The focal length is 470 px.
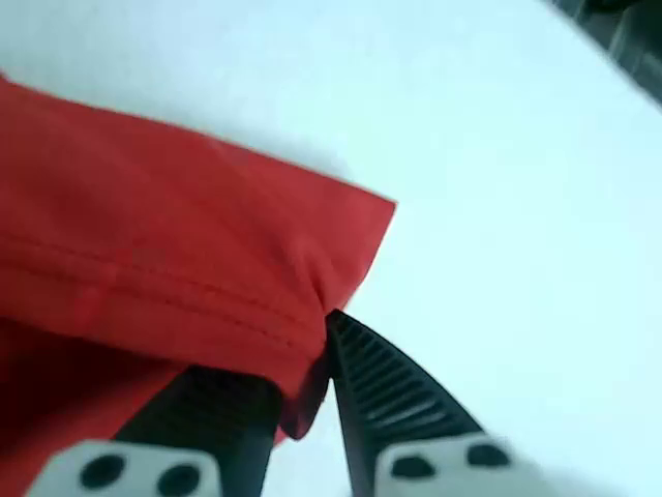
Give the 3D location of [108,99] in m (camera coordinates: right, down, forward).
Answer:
(-0.075, -0.048, 0.150)

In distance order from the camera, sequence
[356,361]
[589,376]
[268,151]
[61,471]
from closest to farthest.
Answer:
1. [61,471]
2. [356,361]
3. [268,151]
4. [589,376]

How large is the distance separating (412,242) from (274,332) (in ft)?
0.261

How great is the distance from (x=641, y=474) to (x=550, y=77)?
18.0 centimetres

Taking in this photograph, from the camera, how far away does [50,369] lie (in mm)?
129

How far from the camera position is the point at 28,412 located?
12.7 cm

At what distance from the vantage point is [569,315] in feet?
0.656

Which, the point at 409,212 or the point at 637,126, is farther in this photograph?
the point at 637,126

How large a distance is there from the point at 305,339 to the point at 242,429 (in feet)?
0.121

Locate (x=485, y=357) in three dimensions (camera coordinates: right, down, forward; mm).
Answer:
(57, 43, 184)

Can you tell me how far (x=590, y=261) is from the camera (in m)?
0.207

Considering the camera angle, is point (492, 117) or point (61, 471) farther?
point (492, 117)

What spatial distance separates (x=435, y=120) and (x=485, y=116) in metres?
0.024

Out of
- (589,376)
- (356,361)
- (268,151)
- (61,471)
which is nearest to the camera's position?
(61,471)

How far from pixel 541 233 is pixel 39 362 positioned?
187 mm

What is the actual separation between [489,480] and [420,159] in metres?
0.134

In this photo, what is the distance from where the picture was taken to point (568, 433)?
0.632ft

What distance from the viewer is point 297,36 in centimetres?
17.2

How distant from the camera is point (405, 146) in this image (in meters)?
0.184

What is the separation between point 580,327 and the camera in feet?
0.660

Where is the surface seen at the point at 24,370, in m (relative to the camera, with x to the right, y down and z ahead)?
(-0.086, 0.033, 0.127)

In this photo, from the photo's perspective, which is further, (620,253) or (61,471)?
(620,253)

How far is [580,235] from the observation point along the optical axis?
0.207 metres
